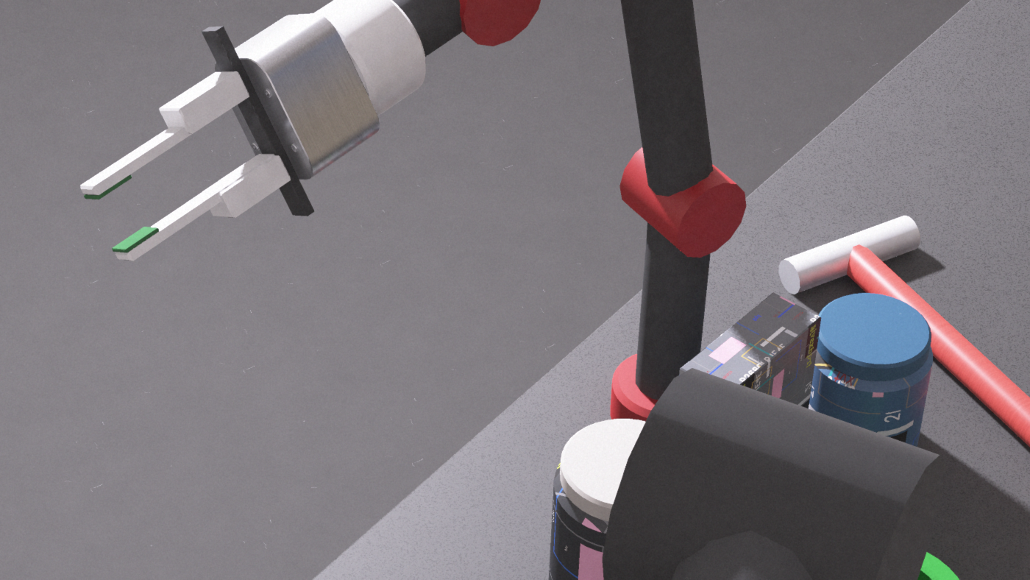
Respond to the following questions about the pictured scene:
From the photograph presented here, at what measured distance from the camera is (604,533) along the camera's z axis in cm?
147.5

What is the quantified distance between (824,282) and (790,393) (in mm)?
273

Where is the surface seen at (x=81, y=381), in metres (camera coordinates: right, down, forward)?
(-0.505, 0.107, 2.867)

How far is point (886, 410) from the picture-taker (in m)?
1.614

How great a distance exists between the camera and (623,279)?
3.040 m

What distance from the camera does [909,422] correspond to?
1.633 meters

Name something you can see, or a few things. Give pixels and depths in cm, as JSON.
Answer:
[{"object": "hammer", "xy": [879, 278], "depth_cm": 178.7}]

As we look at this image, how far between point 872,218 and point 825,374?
0.295 meters

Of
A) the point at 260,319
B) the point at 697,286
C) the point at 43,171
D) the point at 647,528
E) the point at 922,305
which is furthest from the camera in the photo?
the point at 43,171

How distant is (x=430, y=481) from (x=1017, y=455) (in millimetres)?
401

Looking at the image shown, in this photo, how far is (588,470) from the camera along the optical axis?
1.487m

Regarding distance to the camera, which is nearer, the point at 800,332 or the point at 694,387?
the point at 694,387

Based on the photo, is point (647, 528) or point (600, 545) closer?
point (647, 528)

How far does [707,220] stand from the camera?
61.21 inches

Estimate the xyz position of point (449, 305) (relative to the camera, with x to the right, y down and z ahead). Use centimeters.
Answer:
(-8.0, 1.8, 299.2)

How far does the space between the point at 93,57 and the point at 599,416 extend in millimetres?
1840

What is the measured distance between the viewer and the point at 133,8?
347.2 cm

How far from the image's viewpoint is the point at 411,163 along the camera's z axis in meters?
3.211
